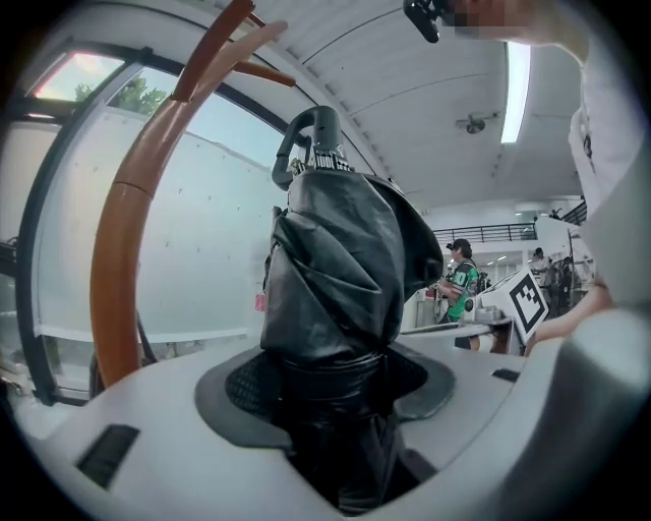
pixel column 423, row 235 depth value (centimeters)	8.7
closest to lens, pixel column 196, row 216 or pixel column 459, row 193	pixel column 196, row 216
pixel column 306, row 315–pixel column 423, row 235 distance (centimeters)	8.5
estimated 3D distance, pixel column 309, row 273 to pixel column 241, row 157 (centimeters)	126.6
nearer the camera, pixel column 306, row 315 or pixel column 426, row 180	pixel column 306, row 315
